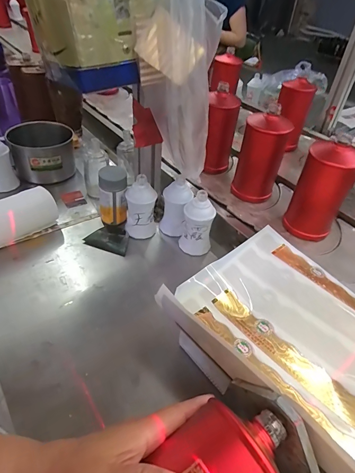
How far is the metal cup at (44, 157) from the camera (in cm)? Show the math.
Edge pixels: (4, 139), (73, 139)
Actual span ~ 15.8 cm
Span in the image = 73 - 4 = 69 px
Focal length ~ 300 px
Depth = focal length * actual span / span in the image = 300 * 15.8 / 69 = 68.7 cm
